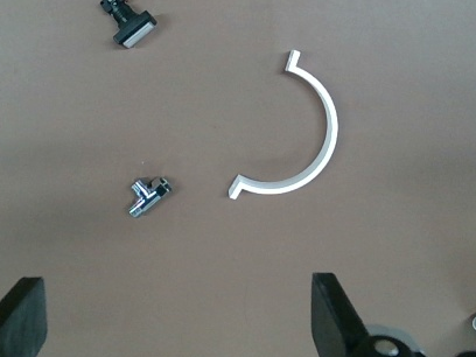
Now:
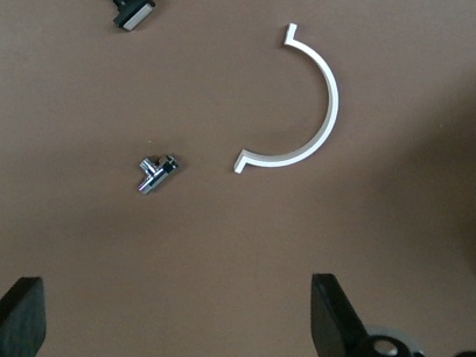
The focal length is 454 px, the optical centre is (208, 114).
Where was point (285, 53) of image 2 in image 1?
[286, 79]
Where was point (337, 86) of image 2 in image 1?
[337, 116]
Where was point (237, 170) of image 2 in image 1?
[232, 196]
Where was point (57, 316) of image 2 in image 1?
hidden
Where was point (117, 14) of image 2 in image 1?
[117, 31]
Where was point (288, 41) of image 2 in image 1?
[290, 67]
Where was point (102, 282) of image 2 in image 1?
[84, 307]
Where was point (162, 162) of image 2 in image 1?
[155, 185]
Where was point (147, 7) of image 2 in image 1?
[149, 25]
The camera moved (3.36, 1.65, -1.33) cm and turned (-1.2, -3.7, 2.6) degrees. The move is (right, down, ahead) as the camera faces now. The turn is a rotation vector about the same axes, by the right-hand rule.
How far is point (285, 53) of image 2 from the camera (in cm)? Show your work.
In image 1: (286, 79)
Lens distortion: small
Without the rotation = (286, 79) rotated by (1.2, 3.7, -2.6) degrees = (315, 65)
Disparity in x = 315 - 285 = 30 px
Pixels from centre = 315 - 208 = 107 px
Depth = (focal length * move right - pixels from centre * move ahead) / disparity = (454 * 3.36 - 107 * (-1.33)) / 30 = (1525.44 - (-142.31)) / 30 = 1667.75 / 30 = 55.6 cm
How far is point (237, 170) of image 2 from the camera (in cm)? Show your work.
In image 1: (232, 196)
Lens distortion: small
Without the rotation = (232, 196) rotated by (1.2, 3.7, -2.6) degrees = (265, 185)
Disparity in x = 265 - 237 = 28 px
Pixels from centre = 265 - 208 = 57 px
Depth = (focal length * move right - pixels from centre * move ahead) / disparity = (454 * 3.36 - 57 * (-1.33)) / 28 = (1525.44 - (-75.81)) / 28 = 1601.25 / 28 = 57.2 cm
